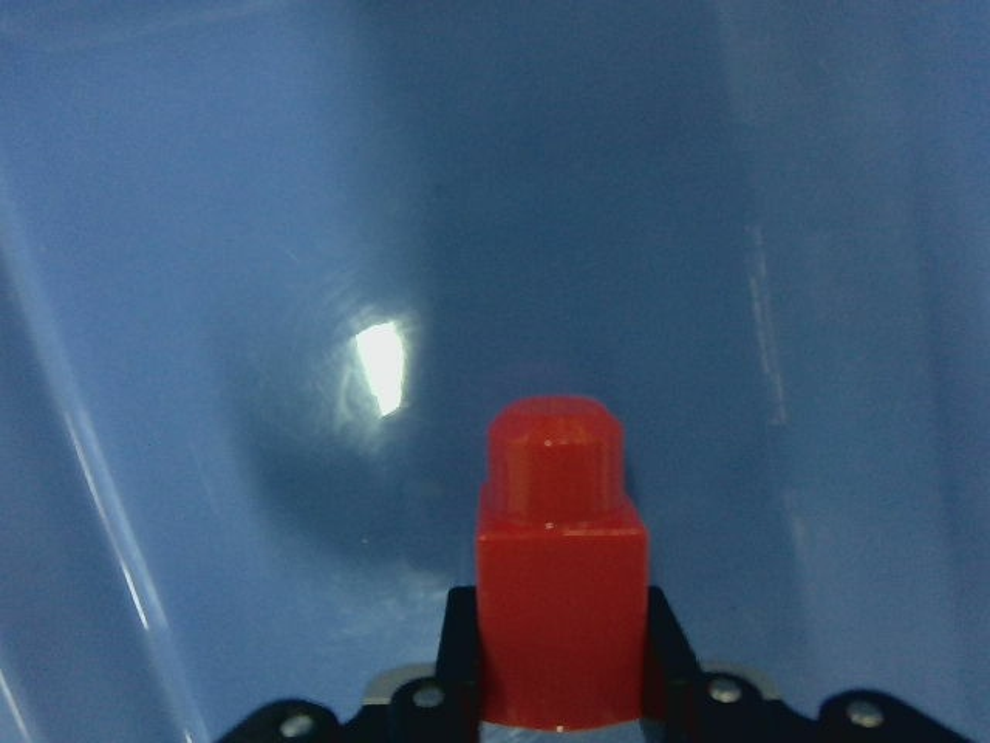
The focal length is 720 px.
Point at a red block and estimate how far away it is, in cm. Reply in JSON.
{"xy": [562, 533], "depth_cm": 12.8}
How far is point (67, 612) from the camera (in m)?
0.146
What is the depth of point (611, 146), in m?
0.149
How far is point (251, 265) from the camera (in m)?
0.149
